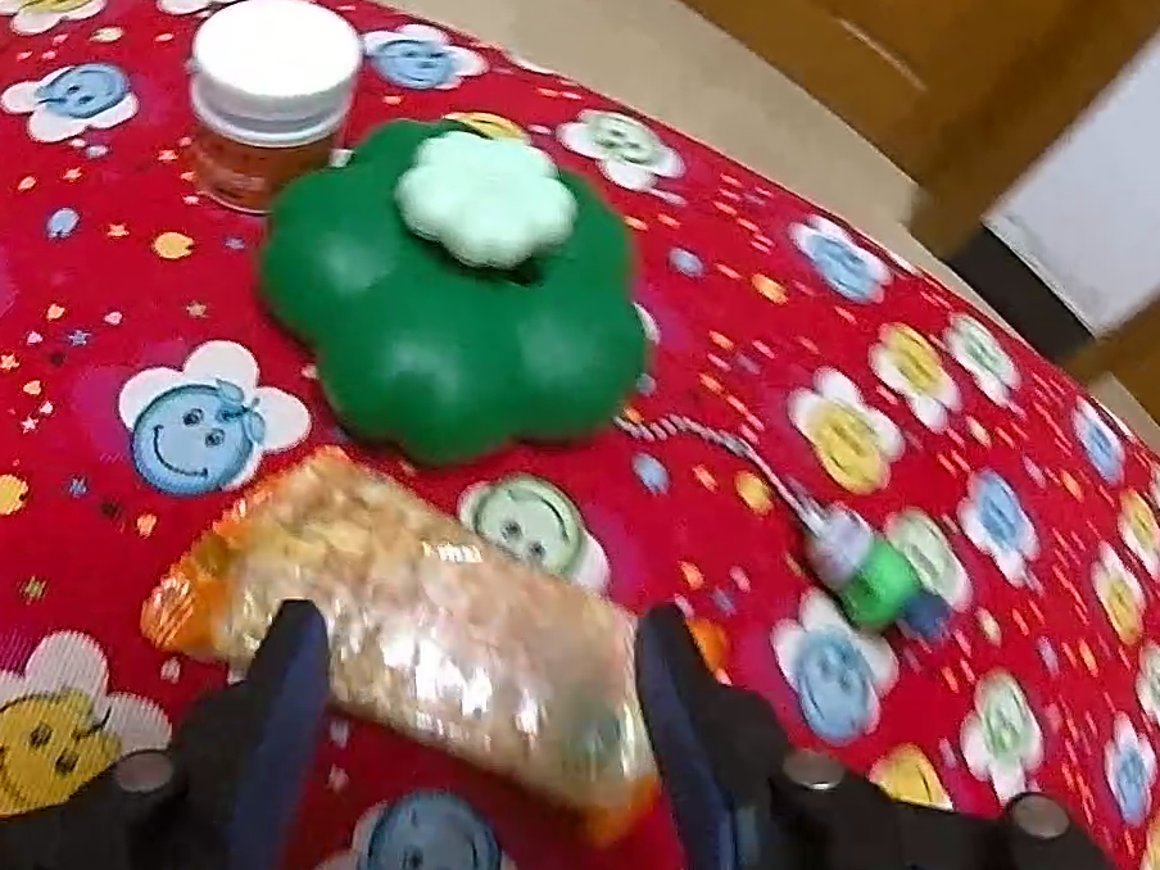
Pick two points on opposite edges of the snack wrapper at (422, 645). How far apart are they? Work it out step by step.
True size ≈ 3.8 cm
Edges: (388, 725), (472, 533)
Size in pixels = √((472 - 388)² + (725 - 533)²) = 210 px
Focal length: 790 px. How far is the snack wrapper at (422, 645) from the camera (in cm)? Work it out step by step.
Distance from the camera = focal length · true size / size in pixels = 790 · 3.8 / 210 = 14.3 cm
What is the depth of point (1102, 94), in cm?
94.0
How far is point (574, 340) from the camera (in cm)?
17.4
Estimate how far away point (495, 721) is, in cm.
13.2
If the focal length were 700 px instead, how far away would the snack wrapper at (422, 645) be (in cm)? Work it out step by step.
Distance from the camera = focal length · true size / size in pixels = 700 · 3.8 / 210 = 12.7 cm
